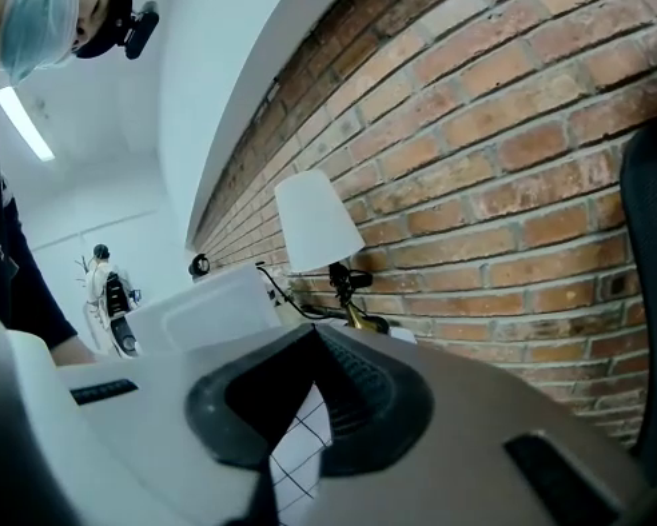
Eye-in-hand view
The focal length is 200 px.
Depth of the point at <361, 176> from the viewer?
~39.5 centimeters.
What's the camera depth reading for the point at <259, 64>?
~30.6 centimeters.
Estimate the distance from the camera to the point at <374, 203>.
~40.2 centimeters.
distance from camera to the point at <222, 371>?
~6.6 centimeters.
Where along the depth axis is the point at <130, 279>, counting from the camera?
~207.2 centimeters.
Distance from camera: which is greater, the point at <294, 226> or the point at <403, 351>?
The point at <294, 226>.
